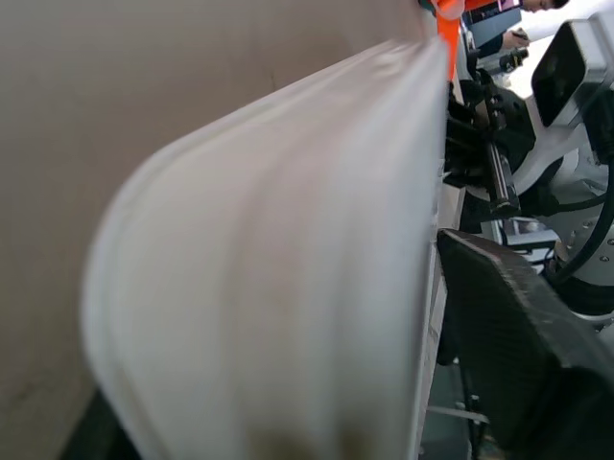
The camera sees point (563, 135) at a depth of 19.4cm.
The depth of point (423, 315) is 9.5cm.
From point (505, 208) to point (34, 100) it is 19.9cm.
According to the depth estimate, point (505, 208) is 19.5cm from the camera.
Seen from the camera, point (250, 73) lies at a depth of 13.9cm.
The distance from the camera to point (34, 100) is 7.7cm.
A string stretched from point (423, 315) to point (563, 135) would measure 16.1cm.
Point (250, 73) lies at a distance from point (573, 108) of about 15.5cm.
